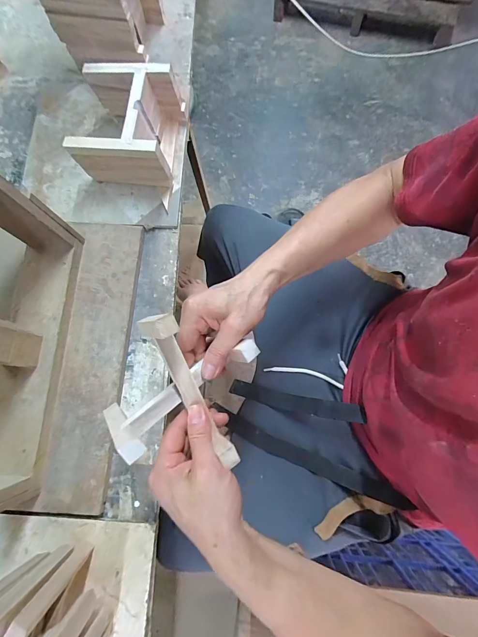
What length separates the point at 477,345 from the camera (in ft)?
0.667

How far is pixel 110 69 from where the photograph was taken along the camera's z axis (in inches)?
19.72

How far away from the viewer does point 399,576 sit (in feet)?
2.173

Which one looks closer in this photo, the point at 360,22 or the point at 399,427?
the point at 399,427

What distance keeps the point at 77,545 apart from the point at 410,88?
1.795m

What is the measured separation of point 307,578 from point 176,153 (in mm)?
635

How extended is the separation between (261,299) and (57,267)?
14.26 inches

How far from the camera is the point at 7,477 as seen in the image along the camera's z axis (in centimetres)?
42.5

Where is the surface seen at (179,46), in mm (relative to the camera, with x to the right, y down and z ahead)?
(-121, -555, 627)

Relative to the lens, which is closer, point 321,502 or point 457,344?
point 457,344

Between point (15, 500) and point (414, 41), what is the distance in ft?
6.561

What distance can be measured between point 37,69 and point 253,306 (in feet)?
2.300

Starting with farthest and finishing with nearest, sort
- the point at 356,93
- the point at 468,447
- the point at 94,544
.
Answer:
the point at 356,93, the point at 94,544, the point at 468,447

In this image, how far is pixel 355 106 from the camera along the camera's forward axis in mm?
1301

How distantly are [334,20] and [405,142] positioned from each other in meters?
0.636

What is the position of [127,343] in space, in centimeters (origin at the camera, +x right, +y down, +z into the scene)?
(-18.2, 4.1, 50.4)

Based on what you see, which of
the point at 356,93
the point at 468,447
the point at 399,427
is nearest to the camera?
the point at 468,447

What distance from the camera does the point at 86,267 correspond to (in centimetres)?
52.5

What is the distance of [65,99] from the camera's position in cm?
59.9

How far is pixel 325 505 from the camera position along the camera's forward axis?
1.453 ft

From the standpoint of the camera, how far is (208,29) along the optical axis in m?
1.403

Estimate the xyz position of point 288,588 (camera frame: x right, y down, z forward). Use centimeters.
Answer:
(4.3, 23.3, 26.5)

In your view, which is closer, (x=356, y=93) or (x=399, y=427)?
(x=399, y=427)
